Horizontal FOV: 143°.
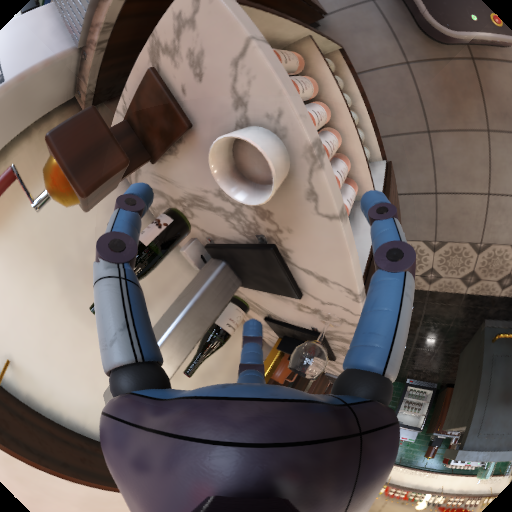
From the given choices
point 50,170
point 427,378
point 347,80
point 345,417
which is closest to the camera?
point 345,417

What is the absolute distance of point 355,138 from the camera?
1.567 feet

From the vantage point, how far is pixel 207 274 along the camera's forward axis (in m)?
0.426

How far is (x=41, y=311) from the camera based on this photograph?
31.7 cm

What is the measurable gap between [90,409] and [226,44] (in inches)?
35.67

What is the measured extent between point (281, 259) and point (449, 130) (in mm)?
1014

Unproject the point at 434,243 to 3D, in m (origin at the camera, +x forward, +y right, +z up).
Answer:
(0.935, 1.107, 0.078)

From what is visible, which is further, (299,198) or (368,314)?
(299,198)

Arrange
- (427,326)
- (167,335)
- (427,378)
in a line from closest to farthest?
(167,335) → (427,326) → (427,378)

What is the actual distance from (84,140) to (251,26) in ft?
0.732

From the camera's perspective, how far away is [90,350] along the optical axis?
416 millimetres

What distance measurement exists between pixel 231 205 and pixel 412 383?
13.042 feet

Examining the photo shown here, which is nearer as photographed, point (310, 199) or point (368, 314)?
point (368, 314)

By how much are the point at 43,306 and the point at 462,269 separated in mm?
2024

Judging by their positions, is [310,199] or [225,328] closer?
[310,199]

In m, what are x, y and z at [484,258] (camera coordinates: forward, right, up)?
(0.710, 1.437, -0.016)

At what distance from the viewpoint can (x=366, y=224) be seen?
1.704 ft

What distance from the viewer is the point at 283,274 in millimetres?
359

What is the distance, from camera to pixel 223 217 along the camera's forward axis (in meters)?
0.360

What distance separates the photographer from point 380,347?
46 mm

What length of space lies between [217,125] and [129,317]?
24.4 centimetres

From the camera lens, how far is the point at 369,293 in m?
0.064

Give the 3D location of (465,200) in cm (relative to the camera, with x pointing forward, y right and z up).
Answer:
(64.3, 109.5, 29.0)
